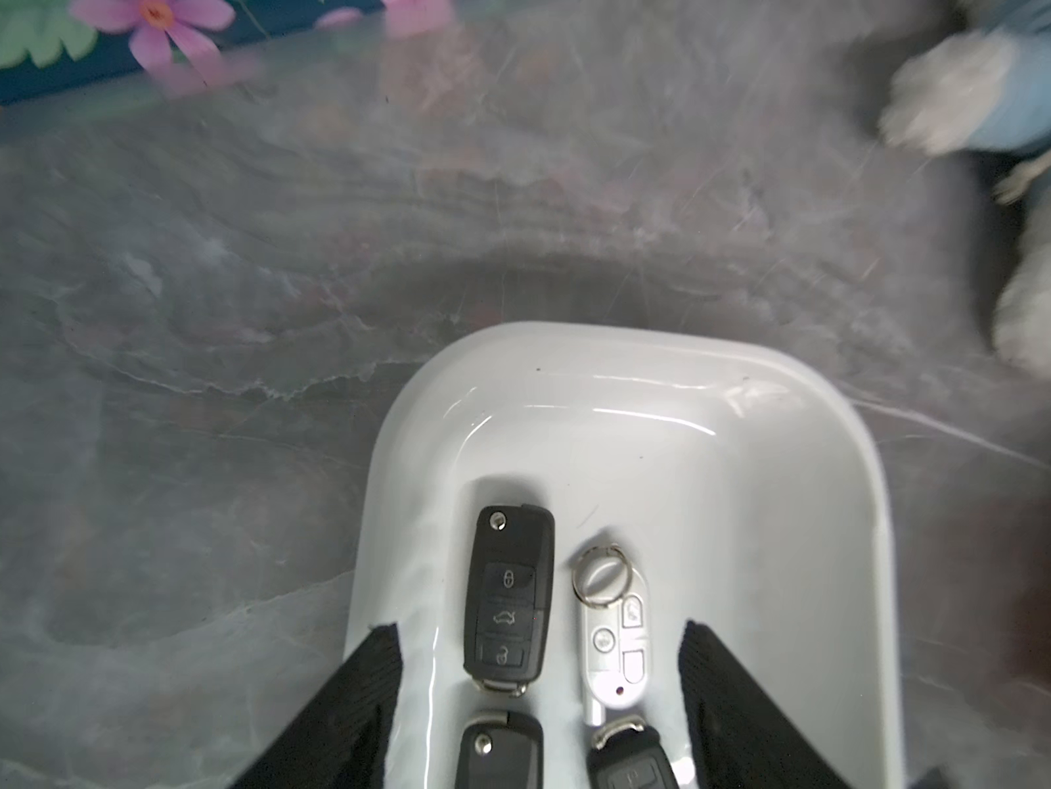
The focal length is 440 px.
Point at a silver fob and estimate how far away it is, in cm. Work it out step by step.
Pixel: (611, 590)
Endpoints: (579, 637), (648, 632)
Apparent size = √((648 - 579)² + (637 - 632)²) = 69 px
Real size ≈ 2.9 cm
Depth = focal length · real size / apparent size = 440 · 2.9 / 69 = 18.5 cm
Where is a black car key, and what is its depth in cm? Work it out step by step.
Pixel: (514, 538)
Endpoints: (466, 593), (550, 603)
Apparent size = √((550 - 466)² + (603 - 593)²) = 85 px
Real size ≈ 3.2 cm
Depth = focal length · real size / apparent size = 440 · 3.2 / 85 = 16.6 cm
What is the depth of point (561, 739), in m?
0.179
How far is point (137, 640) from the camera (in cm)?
17.8
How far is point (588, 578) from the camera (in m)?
0.182
